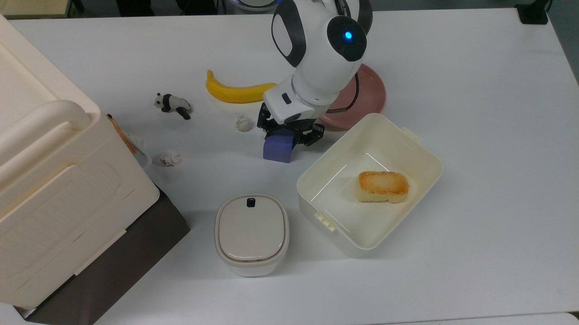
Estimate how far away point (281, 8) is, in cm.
64.9
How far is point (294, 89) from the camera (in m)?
0.692
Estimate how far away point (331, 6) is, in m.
0.656
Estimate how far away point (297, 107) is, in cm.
69.5
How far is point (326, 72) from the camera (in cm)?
61.5
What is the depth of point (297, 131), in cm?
82.1
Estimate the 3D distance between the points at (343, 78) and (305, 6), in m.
0.130
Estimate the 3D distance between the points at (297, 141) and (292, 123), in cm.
10.3
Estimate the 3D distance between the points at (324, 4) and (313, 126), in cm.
25.0
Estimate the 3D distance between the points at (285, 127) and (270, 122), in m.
0.057
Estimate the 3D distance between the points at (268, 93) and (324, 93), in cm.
10.2
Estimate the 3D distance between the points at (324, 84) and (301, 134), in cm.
22.4
